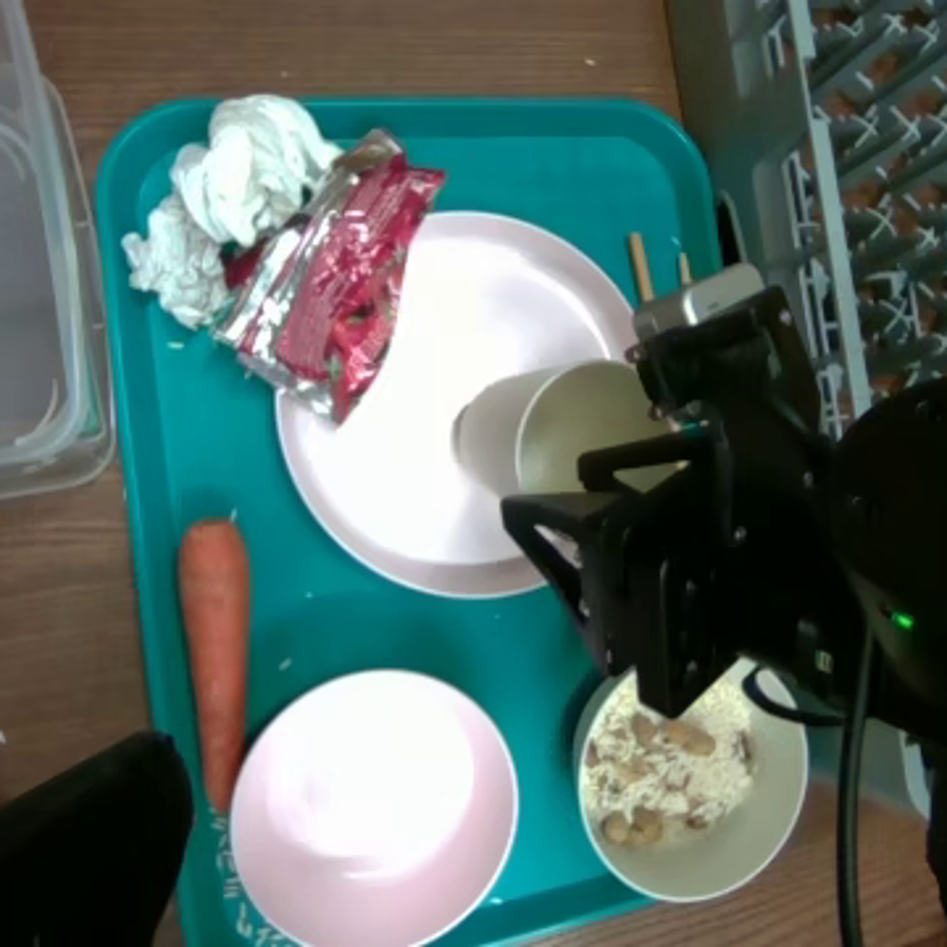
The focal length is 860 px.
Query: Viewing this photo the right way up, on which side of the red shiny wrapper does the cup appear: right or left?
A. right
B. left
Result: A
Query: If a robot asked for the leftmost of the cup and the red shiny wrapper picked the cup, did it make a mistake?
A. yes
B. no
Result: A
